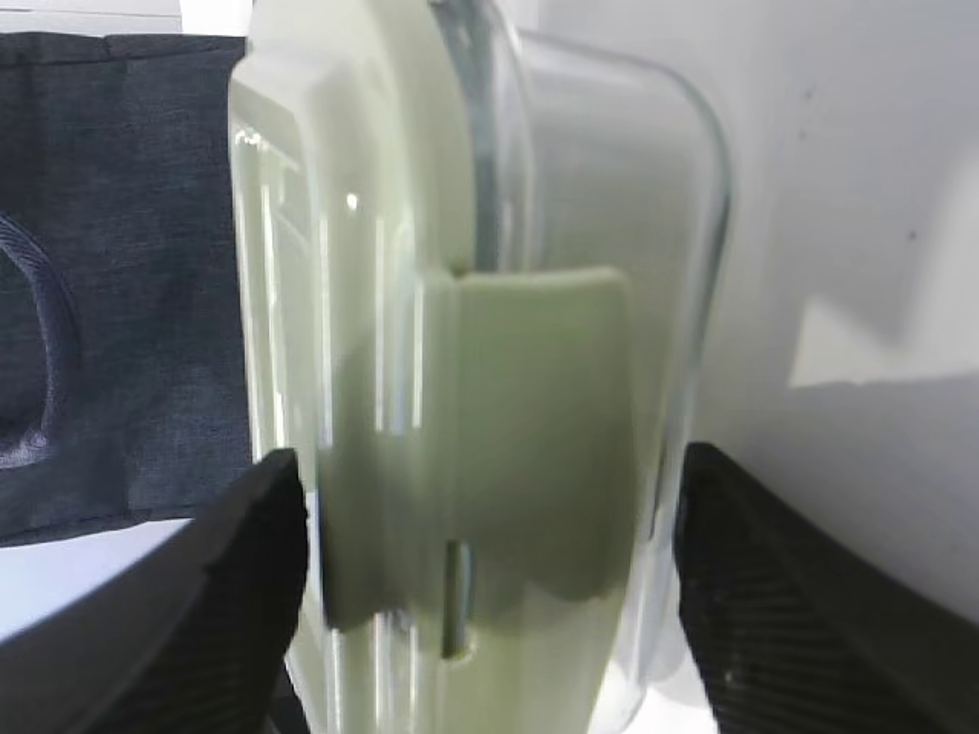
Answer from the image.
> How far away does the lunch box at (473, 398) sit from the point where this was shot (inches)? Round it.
Around 3 in
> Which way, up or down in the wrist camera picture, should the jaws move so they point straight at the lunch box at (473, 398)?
Up
